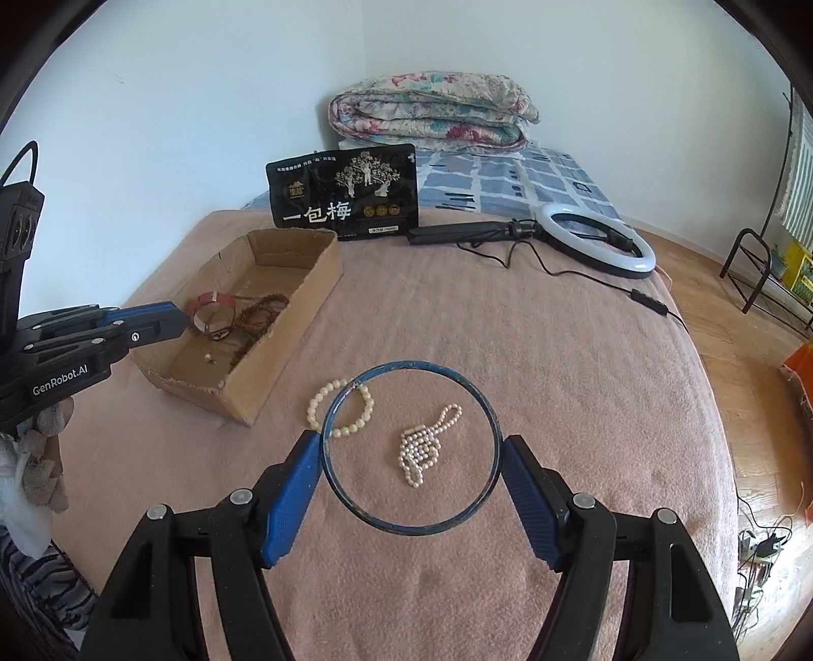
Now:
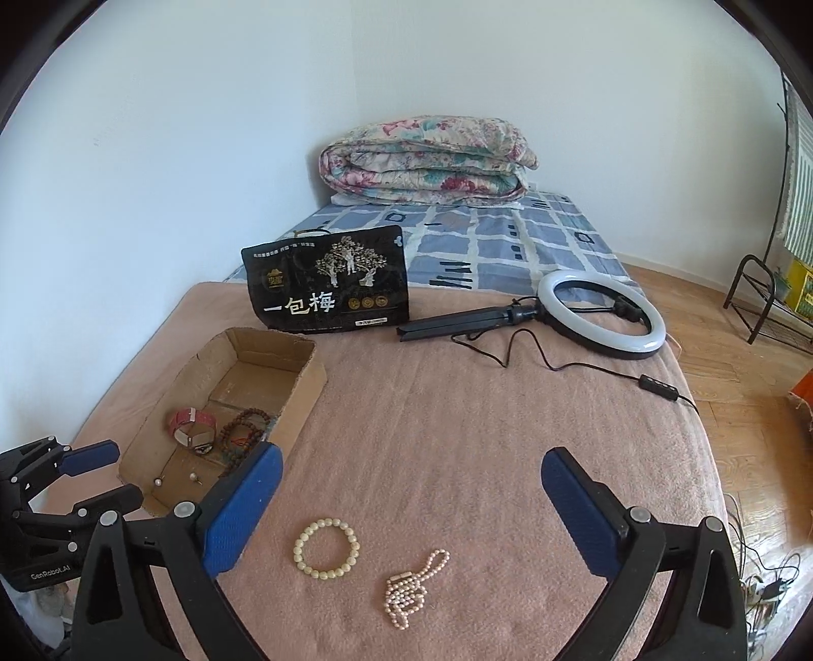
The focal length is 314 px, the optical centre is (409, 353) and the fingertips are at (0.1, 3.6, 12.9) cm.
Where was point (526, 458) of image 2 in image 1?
[528, 335]
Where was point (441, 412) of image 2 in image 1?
[449, 295]
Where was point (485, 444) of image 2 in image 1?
[490, 321]
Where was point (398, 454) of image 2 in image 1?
[409, 326]
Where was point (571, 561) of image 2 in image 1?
[578, 426]
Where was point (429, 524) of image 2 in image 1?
[441, 383]
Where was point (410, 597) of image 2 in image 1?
[425, 450]
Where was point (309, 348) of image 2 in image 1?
[328, 238]
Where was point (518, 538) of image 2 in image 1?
[526, 399]
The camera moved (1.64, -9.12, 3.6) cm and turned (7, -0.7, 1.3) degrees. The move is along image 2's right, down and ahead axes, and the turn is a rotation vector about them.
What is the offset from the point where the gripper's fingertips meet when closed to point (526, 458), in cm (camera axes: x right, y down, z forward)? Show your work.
In image 1: (528, 335)
Lens distortion: too large to triangulate
Estimated depth ≈ 29.4 cm
Right of the camera ≈ 12.0 cm
Down from the camera ≈ 10.8 cm
Offset = (right, down, depth) - fingertips = (12.0, 10.8, 29.4) - (0.1, 3.6, 12.9) = (11.9, 7.2, 16.5) cm
Between the fingers? no
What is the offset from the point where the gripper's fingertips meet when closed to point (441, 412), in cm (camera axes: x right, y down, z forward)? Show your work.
In image 1: (449, 295)
Lens distortion: small
Corrected for the turn = (449, 295) rotated by (-7, 0.7, -1.3) degrees = (451, 333)
Parallax in y = 333 - 412 = -79 px
Pixels from centre = 333 - 353 = -20 px
Depth = (focal length × move down - pixels from centre × move ahead) / parallax = (314 × (-9.12) - (-20) × 3.6) / (-79) = (-2863.68 - (-72)) / (-79) = -2791.68 / (-79) = 35.3 cm
Right of the camera = (x - centre x) × depth / focal length = (441 - 409) × 35.3 / 314 = 3.6 cm
Down from the camera = (y - centre y) × depth / focal length = (412 - 353) × 35.3 / 314 = 6.6 cm
Offset = (right, down, depth) - fingertips = (3.6, 6.6, 35.3) - (0.1, 3.6, 12.9) = (3.5, 3.0, 22.4) cm
Between the fingers? no
